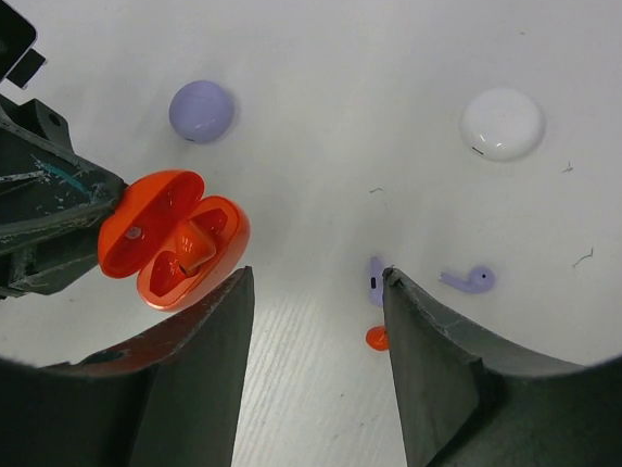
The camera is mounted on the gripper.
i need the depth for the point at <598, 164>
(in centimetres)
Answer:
Roughly 26.2 centimetres
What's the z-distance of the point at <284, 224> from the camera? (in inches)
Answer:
Roughly 11.9 inches
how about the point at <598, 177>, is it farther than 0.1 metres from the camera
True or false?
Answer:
True
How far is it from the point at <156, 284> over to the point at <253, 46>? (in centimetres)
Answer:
Roughly 25.5 centimetres
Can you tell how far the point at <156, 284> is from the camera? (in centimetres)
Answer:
Roughly 15.8 centimetres
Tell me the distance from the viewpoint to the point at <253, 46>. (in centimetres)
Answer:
Roughly 34.6 centimetres
